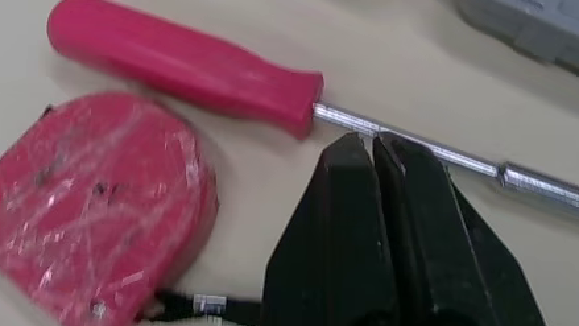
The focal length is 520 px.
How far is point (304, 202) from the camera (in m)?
0.077
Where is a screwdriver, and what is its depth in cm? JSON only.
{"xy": [186, 64], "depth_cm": 14.6}
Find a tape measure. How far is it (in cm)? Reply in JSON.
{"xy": [87, 203], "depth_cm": 12.9}
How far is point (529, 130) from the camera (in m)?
0.157
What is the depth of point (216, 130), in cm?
15.5
